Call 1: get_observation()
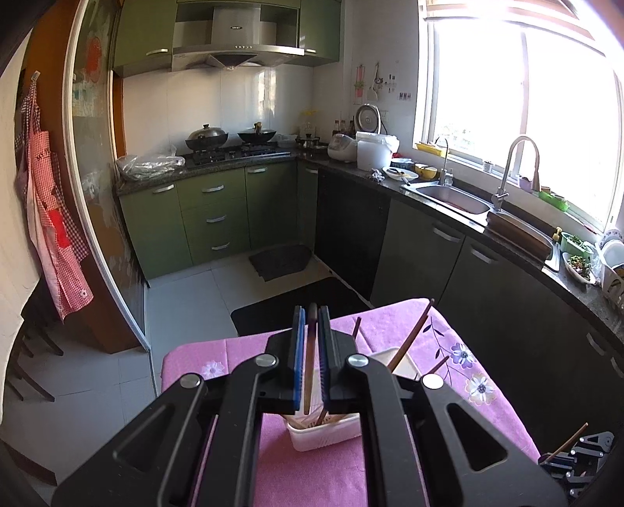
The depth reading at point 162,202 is 130.1 centimeters.
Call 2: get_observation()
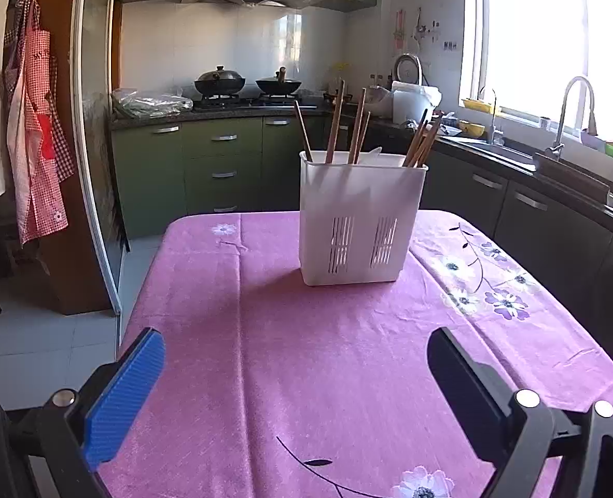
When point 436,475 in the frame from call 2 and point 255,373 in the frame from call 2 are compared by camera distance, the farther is point 255,373 in the frame from call 2.
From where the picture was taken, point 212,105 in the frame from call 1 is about 155.8 centimeters away.
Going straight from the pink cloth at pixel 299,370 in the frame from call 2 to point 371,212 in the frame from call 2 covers 18.9 centimeters.
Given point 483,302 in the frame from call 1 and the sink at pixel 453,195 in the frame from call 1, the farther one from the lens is the sink at pixel 453,195 in the frame from call 1.
